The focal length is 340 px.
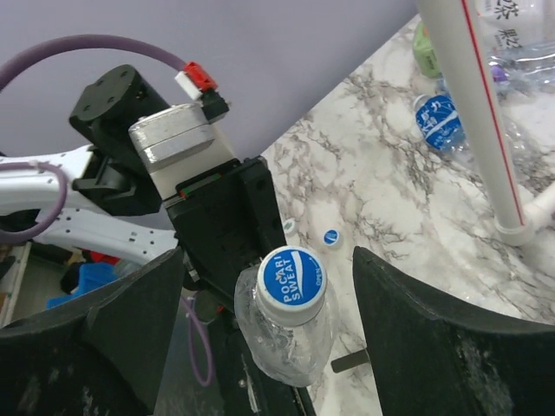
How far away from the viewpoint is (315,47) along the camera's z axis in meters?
0.705

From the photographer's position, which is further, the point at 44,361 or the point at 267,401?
the point at 267,401

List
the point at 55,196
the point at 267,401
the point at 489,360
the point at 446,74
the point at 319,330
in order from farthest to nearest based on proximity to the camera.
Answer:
the point at 267,401 > the point at 55,196 > the point at 446,74 > the point at 319,330 > the point at 489,360

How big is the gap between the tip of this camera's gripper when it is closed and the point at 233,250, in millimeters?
106

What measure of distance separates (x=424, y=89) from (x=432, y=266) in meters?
0.320

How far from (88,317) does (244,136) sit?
737 millimetres

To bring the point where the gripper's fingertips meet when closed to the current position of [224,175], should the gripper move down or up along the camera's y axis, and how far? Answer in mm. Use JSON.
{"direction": "up", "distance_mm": 43}

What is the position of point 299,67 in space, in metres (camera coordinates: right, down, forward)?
(0.042, -0.306, 0.723)

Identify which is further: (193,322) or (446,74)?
(193,322)

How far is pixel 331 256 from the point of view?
0.542 meters

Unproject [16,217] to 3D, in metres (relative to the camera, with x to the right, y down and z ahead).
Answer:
(-0.345, 0.009, 0.438)

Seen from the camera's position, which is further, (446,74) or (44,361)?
(446,74)

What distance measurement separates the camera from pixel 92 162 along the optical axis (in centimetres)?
33.5

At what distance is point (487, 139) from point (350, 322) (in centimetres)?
31.3

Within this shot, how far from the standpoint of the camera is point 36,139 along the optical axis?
0.642 m

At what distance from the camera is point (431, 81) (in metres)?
0.581

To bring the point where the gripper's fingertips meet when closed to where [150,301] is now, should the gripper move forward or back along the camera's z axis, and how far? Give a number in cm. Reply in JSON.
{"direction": "back", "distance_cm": 3.9}

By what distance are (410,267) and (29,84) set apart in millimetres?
691

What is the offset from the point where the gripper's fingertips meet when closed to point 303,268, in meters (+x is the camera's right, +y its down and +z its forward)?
(0.016, 0.004, -0.008)

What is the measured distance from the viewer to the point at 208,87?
199mm

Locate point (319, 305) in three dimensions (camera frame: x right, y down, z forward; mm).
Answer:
(16, 39, 139)

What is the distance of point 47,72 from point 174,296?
0.635 m

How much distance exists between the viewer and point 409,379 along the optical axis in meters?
0.083

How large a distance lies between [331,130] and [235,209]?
48.1 centimetres

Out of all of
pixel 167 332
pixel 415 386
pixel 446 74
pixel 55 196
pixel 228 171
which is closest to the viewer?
pixel 415 386

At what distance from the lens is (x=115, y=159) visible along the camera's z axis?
0.917 ft

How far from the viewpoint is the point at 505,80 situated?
1.494 ft
